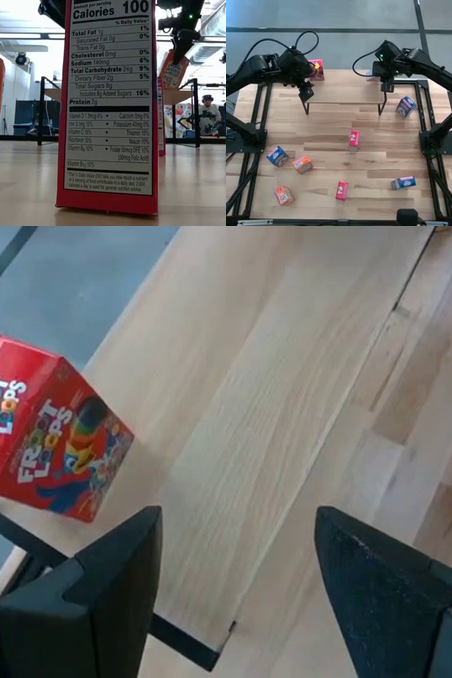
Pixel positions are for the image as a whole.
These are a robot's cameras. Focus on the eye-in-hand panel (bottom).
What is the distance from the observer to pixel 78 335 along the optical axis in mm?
1544

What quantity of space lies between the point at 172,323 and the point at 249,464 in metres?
0.135

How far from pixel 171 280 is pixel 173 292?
13 millimetres

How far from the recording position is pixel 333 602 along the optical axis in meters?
0.096

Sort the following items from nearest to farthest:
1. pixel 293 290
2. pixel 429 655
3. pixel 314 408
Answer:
pixel 429 655 → pixel 314 408 → pixel 293 290

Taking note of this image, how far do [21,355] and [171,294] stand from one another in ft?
0.590

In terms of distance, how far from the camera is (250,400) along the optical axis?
1.000ft

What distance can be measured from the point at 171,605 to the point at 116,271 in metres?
1.640

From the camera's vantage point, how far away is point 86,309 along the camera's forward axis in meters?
1.578

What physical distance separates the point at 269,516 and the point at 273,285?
0.188m

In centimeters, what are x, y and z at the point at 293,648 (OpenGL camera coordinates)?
(6.3, -18.7, -38.6)

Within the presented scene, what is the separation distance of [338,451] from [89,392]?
29.3 centimetres

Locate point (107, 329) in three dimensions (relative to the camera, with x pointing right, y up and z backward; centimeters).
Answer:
(-45.4, 46.7, -153.2)

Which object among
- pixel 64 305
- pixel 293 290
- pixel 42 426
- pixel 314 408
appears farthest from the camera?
pixel 64 305

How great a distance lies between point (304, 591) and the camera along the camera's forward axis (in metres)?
0.401

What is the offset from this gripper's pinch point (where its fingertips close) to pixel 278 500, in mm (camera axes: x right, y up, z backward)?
(30, -13, -172)

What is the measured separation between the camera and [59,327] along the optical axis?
1.565m

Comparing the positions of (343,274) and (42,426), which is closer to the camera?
(42,426)

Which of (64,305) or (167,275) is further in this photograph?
(64,305)

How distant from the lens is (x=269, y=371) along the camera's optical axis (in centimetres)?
31.1

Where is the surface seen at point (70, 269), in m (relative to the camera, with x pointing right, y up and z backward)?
(-0.641, 0.755, -1.647)

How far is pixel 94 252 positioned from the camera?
1.661 m

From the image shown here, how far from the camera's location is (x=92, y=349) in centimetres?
151.1

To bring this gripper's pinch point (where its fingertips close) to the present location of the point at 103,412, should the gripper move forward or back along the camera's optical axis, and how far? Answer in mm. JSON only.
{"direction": "forward", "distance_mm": 137}

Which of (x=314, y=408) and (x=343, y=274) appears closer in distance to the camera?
(x=314, y=408)

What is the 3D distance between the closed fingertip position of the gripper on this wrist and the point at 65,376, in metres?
0.135

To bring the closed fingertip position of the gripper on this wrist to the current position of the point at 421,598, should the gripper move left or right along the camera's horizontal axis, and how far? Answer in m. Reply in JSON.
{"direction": "right", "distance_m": 0.025}
